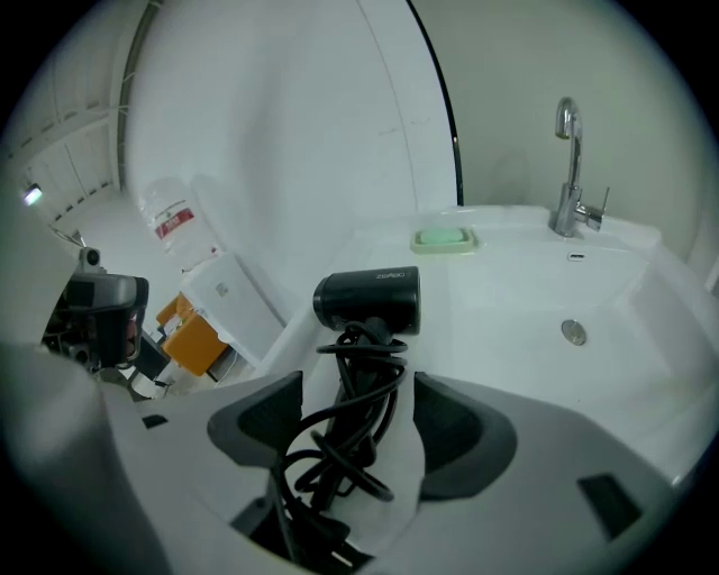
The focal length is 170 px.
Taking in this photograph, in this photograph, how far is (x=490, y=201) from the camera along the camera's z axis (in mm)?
385

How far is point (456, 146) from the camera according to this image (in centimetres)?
33.4

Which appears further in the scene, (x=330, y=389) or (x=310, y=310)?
(x=310, y=310)

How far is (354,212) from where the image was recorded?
1.453 ft

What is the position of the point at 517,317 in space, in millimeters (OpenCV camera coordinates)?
(244, 47, 205)

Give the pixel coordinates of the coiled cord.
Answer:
(343, 450)

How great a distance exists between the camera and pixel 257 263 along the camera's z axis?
2.481ft

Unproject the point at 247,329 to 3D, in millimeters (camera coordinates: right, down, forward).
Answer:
(-615, 233, 816)

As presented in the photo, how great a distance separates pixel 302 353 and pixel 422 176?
0.410 metres

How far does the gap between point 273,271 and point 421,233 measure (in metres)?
0.678

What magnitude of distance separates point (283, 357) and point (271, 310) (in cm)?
91.0

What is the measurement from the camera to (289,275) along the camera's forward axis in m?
0.724

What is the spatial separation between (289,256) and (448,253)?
572 mm

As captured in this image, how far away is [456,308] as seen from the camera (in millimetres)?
227

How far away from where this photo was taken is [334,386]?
0.172 metres

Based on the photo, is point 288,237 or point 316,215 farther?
point 288,237

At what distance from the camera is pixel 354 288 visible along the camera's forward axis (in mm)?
171

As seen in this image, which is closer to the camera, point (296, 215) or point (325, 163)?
point (325, 163)
